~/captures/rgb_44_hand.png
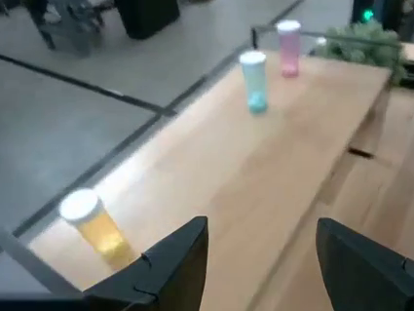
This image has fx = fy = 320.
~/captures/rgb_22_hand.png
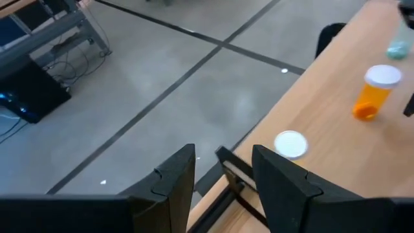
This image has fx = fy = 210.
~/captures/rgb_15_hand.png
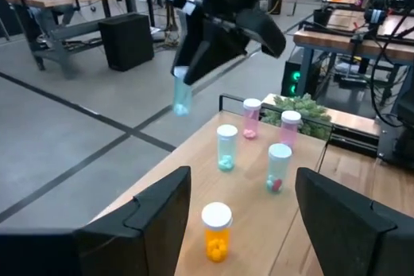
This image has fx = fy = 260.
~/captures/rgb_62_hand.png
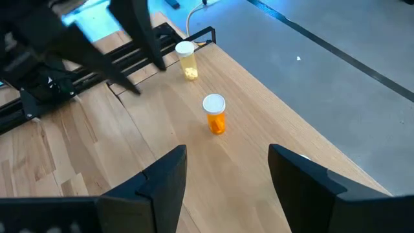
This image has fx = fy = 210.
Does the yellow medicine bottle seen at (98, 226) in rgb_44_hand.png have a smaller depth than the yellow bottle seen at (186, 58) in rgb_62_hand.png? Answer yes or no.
Yes
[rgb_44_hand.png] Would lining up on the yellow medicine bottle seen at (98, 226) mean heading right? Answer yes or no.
No
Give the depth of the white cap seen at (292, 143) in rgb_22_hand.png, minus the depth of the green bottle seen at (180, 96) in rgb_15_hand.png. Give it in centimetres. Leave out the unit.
-14.3
